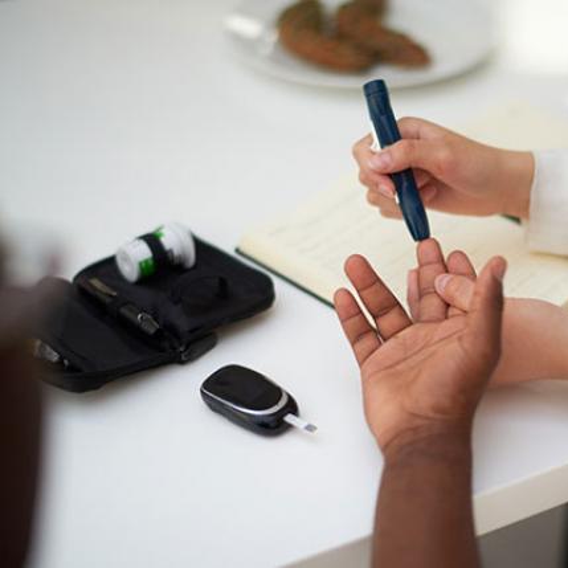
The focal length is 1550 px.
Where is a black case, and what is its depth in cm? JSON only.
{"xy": [162, 301], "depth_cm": 101.9}
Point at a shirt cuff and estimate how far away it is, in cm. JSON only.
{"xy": [555, 200], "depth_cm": 108.8}
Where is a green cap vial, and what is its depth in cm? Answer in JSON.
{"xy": [143, 254], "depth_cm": 103.3}
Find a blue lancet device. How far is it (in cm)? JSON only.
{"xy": [405, 175], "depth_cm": 105.0}
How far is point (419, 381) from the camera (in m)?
0.926
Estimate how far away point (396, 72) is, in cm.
131.4
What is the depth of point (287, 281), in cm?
107.1
